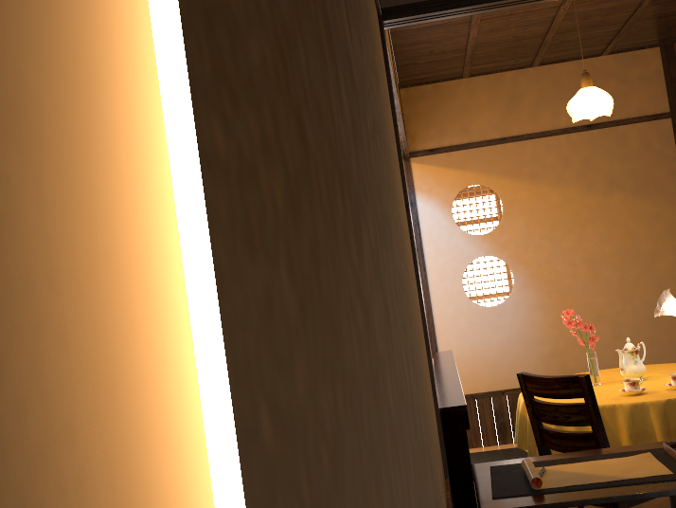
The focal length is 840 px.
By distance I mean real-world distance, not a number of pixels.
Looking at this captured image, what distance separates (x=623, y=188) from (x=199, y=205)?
4.56 metres

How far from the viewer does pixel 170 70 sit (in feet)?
10.8

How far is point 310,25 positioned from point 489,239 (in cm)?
644

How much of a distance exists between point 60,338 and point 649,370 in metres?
5.33

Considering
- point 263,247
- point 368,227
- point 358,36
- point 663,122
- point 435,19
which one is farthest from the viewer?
point 663,122

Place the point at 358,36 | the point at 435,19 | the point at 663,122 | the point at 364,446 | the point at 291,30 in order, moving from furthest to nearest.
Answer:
1. the point at 663,122
2. the point at 435,19
3. the point at 358,36
4. the point at 364,446
5. the point at 291,30

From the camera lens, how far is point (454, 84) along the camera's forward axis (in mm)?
6968

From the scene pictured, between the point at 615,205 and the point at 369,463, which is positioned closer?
the point at 369,463

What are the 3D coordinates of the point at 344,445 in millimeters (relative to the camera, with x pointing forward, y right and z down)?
(456, 3, 104)

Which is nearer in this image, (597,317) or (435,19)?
(435,19)

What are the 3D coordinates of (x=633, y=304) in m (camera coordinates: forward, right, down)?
(6.78, 2.40, 0.41)

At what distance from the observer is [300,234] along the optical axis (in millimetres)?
408

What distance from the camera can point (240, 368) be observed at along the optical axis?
25cm

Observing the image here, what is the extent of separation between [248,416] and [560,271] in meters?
6.85

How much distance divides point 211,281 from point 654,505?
9.92ft

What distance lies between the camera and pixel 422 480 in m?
1.30

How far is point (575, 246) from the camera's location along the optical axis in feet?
22.4

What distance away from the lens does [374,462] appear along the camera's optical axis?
60 cm

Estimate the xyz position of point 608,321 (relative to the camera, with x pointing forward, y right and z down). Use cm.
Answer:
(680, 220, 55)

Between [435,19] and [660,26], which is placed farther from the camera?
[660,26]

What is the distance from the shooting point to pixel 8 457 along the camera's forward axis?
0.77 ft

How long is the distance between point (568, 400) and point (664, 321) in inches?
104

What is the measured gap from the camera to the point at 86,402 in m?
0.29
